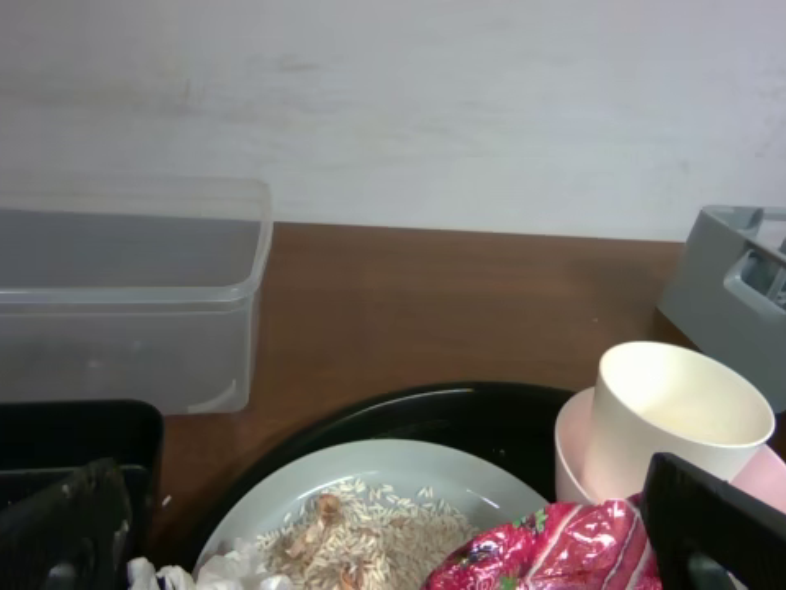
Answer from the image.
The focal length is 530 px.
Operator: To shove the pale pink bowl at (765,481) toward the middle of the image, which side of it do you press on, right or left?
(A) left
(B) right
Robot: B
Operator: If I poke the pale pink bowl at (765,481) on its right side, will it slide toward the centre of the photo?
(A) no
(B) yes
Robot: B
